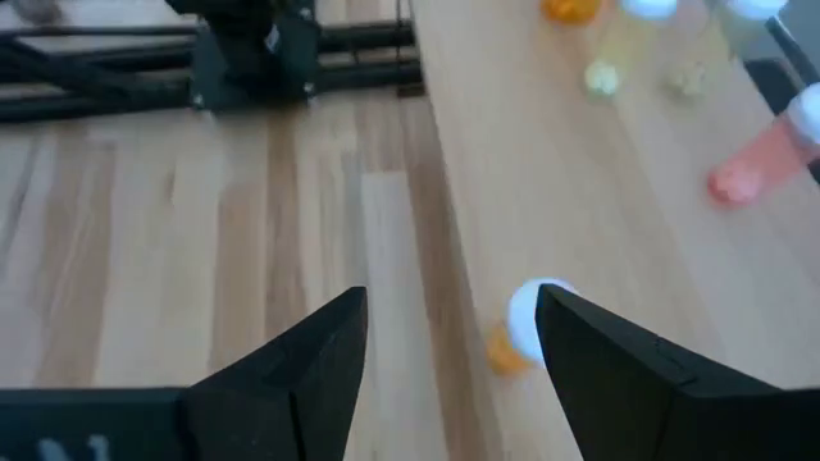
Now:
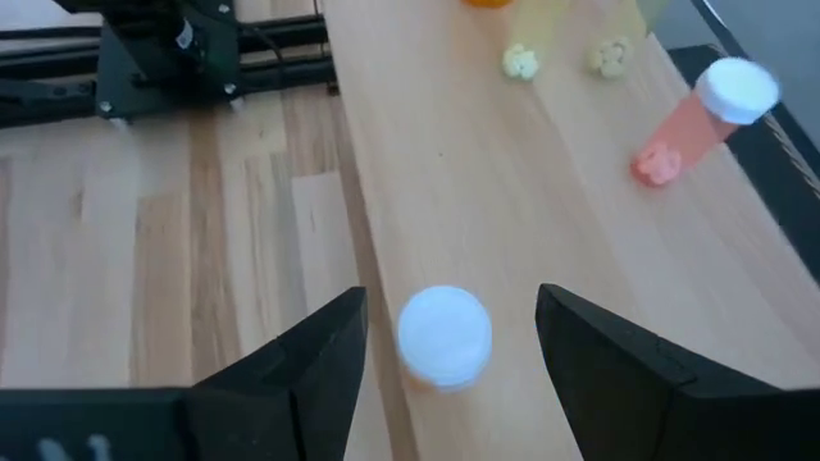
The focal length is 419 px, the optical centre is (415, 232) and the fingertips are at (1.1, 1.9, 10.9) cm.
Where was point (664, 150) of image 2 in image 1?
[743, 170]
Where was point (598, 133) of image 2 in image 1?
[677, 150]
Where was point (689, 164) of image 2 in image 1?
[770, 185]
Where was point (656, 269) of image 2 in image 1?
[729, 282]
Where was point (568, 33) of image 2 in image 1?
[650, 53]
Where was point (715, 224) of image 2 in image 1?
[792, 244]
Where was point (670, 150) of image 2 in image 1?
[750, 170]
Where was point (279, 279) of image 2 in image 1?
[346, 267]
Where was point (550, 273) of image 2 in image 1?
[619, 280]
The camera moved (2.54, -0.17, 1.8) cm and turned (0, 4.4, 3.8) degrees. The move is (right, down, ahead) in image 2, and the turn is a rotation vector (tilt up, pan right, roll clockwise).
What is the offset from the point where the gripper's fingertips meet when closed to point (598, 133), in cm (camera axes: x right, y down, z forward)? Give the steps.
Match in image 1: (677, 150)
Lens distortion: small
With the camera's turn undone = (677, 150) rotated by (0, -4.4, -3.8) degrees = (629, 138)
Disparity in x = 629 - 598 = 31 px
Pixels from centre = 629 - 415 = 214 px
Depth = (focal length * move right - pixels from centre * move ahead) / disparity = (419 * 2.54 - 214 * 1.8) / 31 = (1064.26 - 385.2) / 31 = 679.06 / 31 = 21.9 cm
Right of the camera ~ 9.7 cm
Down from the camera ~ -5.2 cm
Offset = (right, down, depth) - fingertips = (9.7, -5.2, 21.9) - (1.1, 1.9, 10.9) = (8.6, -7.1, 11.0) cm
Between the fingers? no
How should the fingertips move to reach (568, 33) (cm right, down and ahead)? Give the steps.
Match in image 1: (650, 53)
Lens distortion: small
With the camera's turn undone = (650, 53) rotated by (0, -4.4, -3.8) degrees = (598, 46)
Disparity in x = 598 - 568 = 30 px
Pixels from centre = 598 - 415 = 183 px
Depth = (focal length * move right - pixels from centre * move ahead) / disparity = (419 * 2.54 - 183 * 1.8) / 30 = (1064.26 - 329.4) / 30 = 734.86 / 30 = 24.5 cm
Right of the camera = (x - centre x) * depth / focal length = (568 - 415) * 24.5 / 419 = 8.9 cm
Down from the camera = (y - centre y) * depth / focal length = (33 - 232) * 24.5 / 419 = -11.6 cm
Offset = (right, down, depth) - fingertips = (8.9, -11.6, 24.5) - (1.1, 1.9, 10.9) = (7.8, -13.5, 13.6) cm
Between the fingers? no
